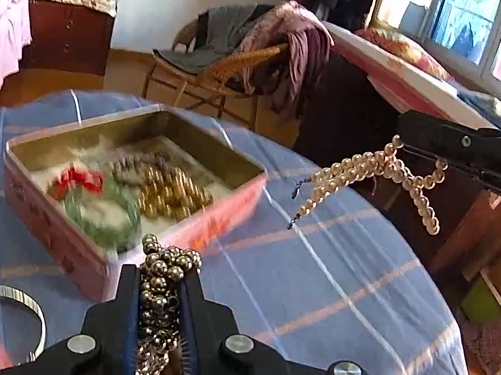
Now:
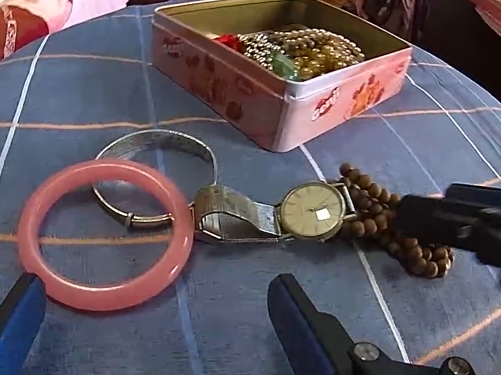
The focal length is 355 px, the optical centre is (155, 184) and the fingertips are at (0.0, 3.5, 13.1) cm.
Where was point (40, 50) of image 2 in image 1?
out of view
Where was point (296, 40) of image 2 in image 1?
[147, 173]
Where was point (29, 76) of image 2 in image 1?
out of view
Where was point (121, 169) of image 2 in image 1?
out of view
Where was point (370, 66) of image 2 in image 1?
[210, 211]
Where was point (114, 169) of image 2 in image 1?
out of view
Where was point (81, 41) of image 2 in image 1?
out of view
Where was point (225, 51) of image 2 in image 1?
[58, 212]
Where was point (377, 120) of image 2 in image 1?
[218, 256]
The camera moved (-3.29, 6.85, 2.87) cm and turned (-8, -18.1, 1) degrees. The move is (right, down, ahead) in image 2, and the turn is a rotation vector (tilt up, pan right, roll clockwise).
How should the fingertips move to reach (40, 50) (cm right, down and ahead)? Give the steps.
Same point in image 1: out of view, so can't triangulate
Depth by eye: about 28.2 cm
Right of the camera: about -10.1 cm
Down from the camera: about -11.7 cm
Offset = (right, down, depth) - fingertips = (-10.1, -11.7, 28.2) - (0.0, 3.5, 13.1) = (-10.1, -15.2, 15.1) cm
If I closed now, would that point be between the fingertips? no
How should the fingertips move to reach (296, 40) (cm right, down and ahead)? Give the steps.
Same point in image 1: (147, 173)
Lens distortion: too large to triangulate
Depth by eye: about 29.2 cm
Right of the camera: about 13.1 cm
Down from the camera: about -13.4 cm
Offset = (right, down, depth) - fingertips = (13.1, -13.4, 29.2) - (0.0, 3.5, 13.1) = (13.1, -16.9, 16.1) cm
If I closed now, would that point be between the fingertips? no
